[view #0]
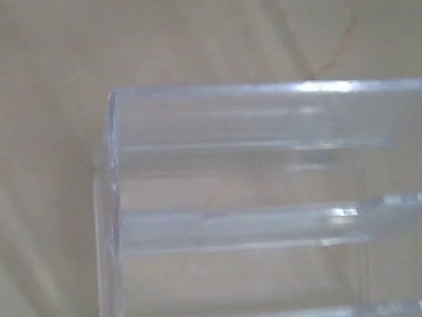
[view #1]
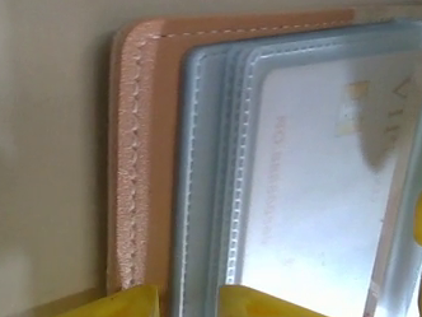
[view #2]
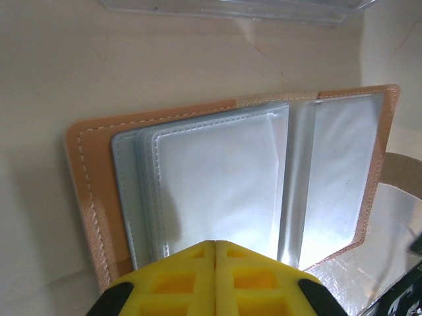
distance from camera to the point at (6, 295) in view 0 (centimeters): 19.0
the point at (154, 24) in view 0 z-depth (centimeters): 20.8
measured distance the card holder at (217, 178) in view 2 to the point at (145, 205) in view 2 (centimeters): 2.5
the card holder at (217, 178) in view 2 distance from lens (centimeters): 8.9
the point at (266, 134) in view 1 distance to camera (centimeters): 9.3
